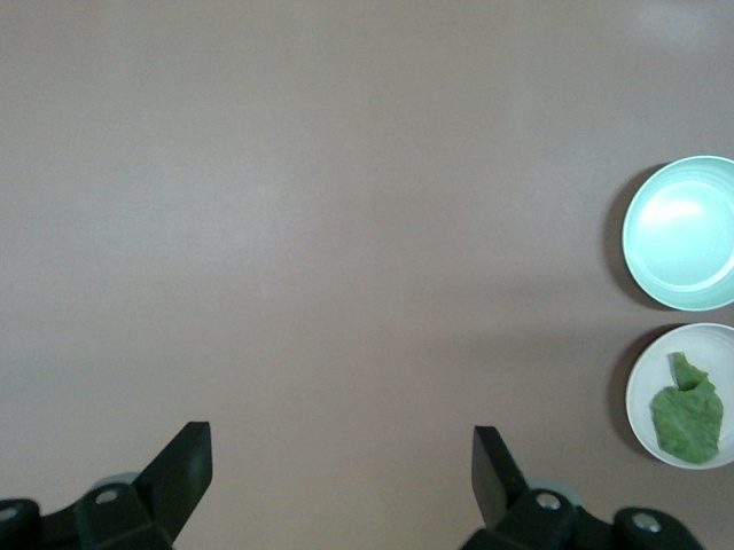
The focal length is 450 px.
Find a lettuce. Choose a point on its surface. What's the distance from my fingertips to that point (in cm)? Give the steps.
Where the fingertips would meet: pixel (342, 447), depth ≈ 16.4 cm
Lettuce: pixel (688, 418), depth ≈ 59.5 cm
Ahead = object depth − fingertip depth = 59.5 − 16.4 = 43.1 cm
Right of the fingertips ≈ 44.0 cm
Down from the fingertips ≈ 12.6 cm
Straight-line distance = √(ahead² + right² + down²) = √(43.1² + 44.0² + 12.6²) = 62.9 cm
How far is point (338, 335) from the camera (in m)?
0.595
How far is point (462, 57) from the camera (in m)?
0.568
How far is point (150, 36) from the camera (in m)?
0.562
